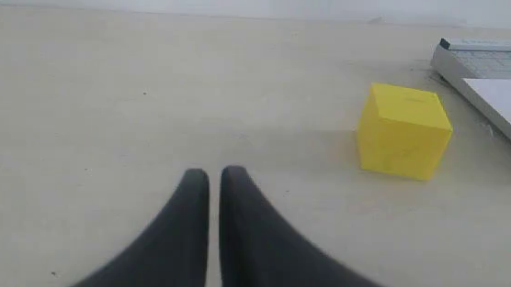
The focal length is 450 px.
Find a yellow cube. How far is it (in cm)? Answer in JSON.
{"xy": [405, 130], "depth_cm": 38.8}
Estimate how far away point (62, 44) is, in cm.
55.6
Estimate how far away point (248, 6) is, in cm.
70.2
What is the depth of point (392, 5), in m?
0.721
